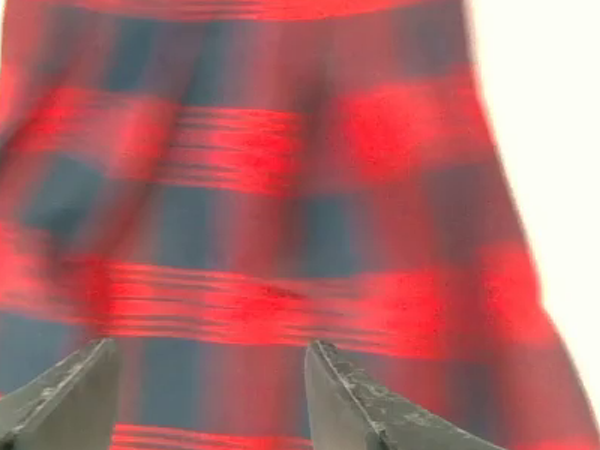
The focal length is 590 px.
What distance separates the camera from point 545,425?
0.990 feet

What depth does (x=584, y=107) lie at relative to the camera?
12.32 inches

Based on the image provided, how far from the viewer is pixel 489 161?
0.31 metres

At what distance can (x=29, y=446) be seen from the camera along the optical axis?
0.08 metres

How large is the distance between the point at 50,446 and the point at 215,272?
0.704ft

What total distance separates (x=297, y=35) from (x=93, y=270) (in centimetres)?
16.4

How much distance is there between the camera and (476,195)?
309 millimetres

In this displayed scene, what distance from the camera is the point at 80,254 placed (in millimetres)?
303

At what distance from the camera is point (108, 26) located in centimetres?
31.8

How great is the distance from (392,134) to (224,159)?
8.7 cm

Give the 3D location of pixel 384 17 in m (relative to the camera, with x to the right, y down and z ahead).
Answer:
(0.043, -0.105, 0.314)

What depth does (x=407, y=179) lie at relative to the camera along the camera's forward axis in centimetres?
30.8

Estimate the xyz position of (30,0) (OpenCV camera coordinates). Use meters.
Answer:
(-0.152, -0.127, 0.324)

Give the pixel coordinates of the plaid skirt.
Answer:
(245, 204)

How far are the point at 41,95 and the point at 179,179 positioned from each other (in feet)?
0.31
